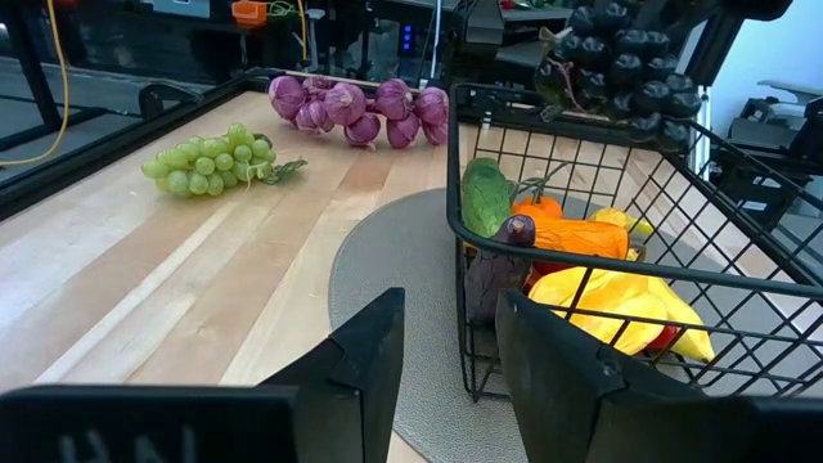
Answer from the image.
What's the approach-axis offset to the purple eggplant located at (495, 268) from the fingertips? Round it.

approximately 14 centimeters

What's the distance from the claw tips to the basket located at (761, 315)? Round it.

approximately 37 centimeters

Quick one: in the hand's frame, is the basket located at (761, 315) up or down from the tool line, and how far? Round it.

13 centimeters down

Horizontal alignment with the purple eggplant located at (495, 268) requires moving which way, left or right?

right

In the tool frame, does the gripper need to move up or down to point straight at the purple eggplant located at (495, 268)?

down

